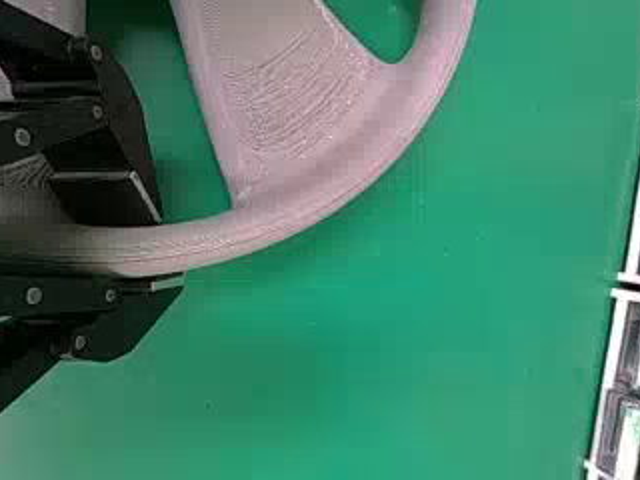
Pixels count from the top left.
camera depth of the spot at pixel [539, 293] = 315 millimetres
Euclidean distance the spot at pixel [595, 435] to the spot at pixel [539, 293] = 166 millimetres
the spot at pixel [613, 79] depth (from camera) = 334 millimetres
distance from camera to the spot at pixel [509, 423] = 314 millimetres
